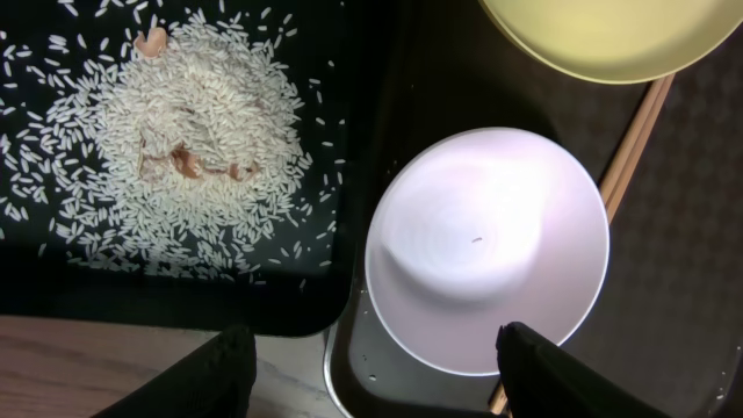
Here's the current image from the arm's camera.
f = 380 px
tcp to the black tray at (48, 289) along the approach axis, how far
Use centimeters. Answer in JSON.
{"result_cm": 7.5}
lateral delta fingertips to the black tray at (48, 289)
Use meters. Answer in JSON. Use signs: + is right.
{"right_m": -0.158}
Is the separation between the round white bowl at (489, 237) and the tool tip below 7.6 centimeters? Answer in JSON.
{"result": false}
